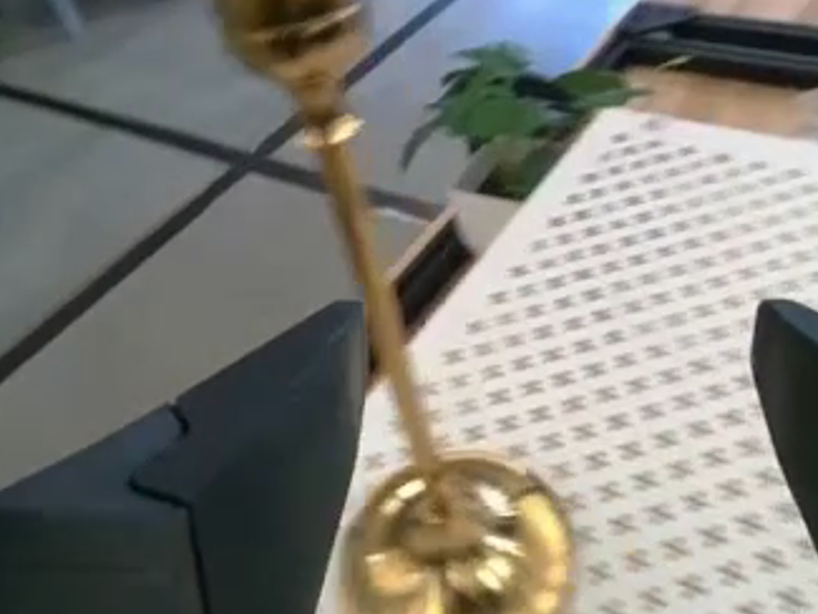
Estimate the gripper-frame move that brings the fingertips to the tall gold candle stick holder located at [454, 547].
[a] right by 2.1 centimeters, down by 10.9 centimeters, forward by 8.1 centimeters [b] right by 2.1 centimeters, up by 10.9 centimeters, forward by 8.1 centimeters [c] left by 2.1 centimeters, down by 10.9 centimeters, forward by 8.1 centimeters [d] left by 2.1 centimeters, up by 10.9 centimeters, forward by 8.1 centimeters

c

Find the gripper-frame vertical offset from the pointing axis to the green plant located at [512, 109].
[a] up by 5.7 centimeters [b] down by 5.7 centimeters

b

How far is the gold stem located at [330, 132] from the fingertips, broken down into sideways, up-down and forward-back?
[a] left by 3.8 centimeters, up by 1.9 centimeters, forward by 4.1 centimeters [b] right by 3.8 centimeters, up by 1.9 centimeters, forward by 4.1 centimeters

a

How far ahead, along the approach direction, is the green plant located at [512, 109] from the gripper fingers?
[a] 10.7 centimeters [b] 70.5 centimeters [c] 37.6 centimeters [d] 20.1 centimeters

c

